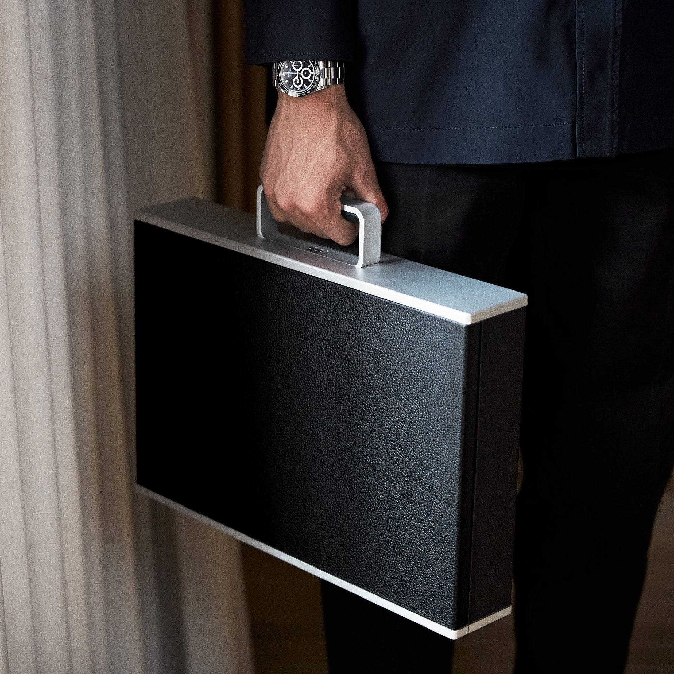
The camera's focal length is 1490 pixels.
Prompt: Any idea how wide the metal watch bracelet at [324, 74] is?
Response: Width-wise, the metal watch bracelet at [324, 74] comes in at 2.3 centimetres.

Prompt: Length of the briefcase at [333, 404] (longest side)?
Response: The estimated length of the briefcase at [333, 404] is 39.0 centimetres.

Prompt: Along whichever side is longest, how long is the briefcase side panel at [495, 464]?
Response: A ruler laid along the briefcase side panel at [495, 464] would read about 22.0 centimetres.

